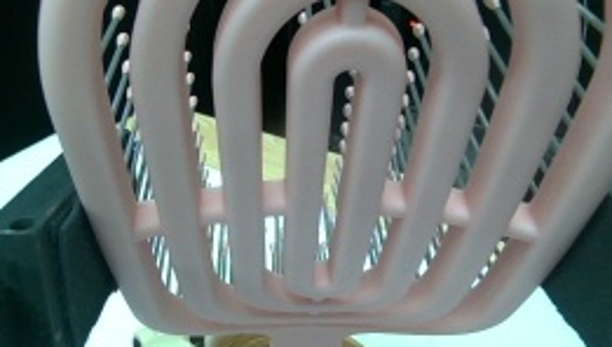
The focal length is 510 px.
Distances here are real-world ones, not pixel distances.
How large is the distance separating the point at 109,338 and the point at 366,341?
0.464 feet

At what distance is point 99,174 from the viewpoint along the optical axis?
7.2cm

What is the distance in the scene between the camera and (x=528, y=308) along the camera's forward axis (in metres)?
0.292

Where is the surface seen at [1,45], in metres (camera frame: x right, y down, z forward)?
(-0.570, -0.239, 0.910)

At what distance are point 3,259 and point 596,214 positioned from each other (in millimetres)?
85

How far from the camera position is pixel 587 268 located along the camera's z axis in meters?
0.081

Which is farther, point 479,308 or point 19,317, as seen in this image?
point 479,308

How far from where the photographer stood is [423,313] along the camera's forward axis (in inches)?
3.58

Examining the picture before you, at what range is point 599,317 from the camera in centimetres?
8.0

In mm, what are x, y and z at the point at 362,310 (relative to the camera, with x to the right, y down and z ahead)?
(10, 24, 91)

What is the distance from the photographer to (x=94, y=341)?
28.0cm

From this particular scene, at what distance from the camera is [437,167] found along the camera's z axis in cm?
7.2

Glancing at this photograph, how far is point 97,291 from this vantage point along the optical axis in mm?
81
